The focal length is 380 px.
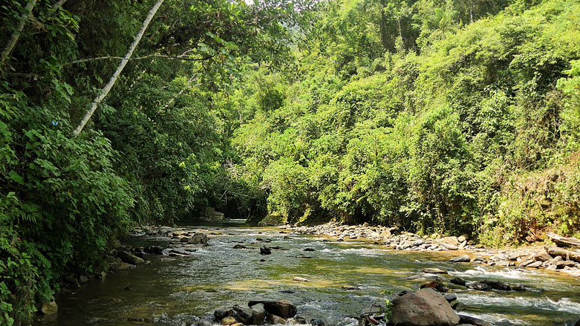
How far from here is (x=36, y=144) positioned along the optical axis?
389cm

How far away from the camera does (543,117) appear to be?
42.3 ft

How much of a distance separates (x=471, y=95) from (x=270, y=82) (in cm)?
2603

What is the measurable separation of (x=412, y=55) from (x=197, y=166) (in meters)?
26.4

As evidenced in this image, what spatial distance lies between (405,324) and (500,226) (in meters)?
8.76

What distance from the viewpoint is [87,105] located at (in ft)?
18.8

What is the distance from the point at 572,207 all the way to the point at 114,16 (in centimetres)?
1180

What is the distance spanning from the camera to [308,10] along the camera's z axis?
29.7 ft

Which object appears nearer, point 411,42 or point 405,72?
point 405,72

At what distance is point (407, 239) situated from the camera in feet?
48.0

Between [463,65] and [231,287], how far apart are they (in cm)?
1681

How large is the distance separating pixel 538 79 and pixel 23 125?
1635 cm

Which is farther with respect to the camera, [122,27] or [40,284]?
[122,27]

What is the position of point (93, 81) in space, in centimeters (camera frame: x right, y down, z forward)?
(-344, -143, 660)

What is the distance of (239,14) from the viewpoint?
30.1ft

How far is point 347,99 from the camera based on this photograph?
2943 centimetres

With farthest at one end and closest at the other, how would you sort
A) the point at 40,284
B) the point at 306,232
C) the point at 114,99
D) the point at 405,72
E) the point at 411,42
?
the point at 411,42 → the point at 405,72 → the point at 306,232 → the point at 114,99 → the point at 40,284

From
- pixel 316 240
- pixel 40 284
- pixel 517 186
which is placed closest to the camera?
pixel 40 284

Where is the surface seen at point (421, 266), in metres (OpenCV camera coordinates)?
(3.44, 2.70, 9.87)

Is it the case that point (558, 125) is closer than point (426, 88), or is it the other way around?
point (558, 125)

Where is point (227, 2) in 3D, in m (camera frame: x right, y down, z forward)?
(-1.52, -3.90, 9.17)

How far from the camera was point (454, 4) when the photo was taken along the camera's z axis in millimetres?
34274

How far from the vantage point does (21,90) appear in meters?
4.40
